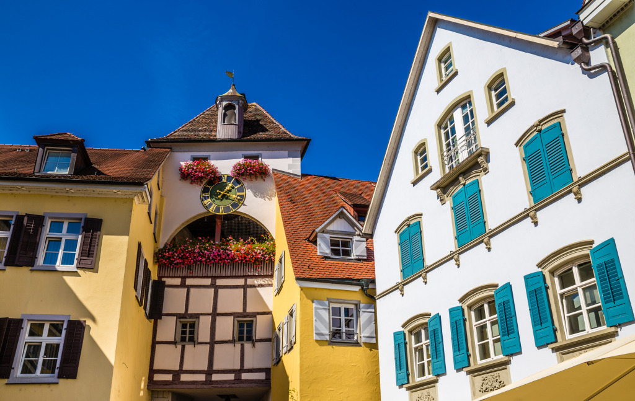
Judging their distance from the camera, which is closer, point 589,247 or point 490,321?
point 589,247

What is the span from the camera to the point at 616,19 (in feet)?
33.5

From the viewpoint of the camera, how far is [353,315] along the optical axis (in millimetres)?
18422

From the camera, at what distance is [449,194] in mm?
14273

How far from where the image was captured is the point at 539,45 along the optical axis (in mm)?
11812

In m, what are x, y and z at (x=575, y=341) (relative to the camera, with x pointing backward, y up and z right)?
(-9.59, -2.29, 4.20)

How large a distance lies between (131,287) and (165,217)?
21.4 ft

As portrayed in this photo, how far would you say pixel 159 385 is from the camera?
2123 centimetres

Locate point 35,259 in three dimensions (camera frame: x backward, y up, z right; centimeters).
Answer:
(-1694, -169, -811)

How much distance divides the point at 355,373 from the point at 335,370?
604 millimetres

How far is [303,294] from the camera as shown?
1809 cm

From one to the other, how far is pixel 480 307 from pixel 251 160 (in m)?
15.1

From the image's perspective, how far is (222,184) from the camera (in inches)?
998

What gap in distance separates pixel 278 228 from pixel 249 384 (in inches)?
236

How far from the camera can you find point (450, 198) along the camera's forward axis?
14.2 meters

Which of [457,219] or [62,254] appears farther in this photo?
[62,254]

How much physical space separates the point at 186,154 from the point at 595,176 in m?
19.3

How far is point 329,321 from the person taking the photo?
17953 mm

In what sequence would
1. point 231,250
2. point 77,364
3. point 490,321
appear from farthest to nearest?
point 231,250
point 77,364
point 490,321

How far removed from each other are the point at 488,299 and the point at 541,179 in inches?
111

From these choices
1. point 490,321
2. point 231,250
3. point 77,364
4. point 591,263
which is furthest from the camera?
point 231,250

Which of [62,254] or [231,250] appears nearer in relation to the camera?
[62,254]

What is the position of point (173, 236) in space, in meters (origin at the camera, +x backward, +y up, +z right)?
(-24.14, -1.47, -5.91)
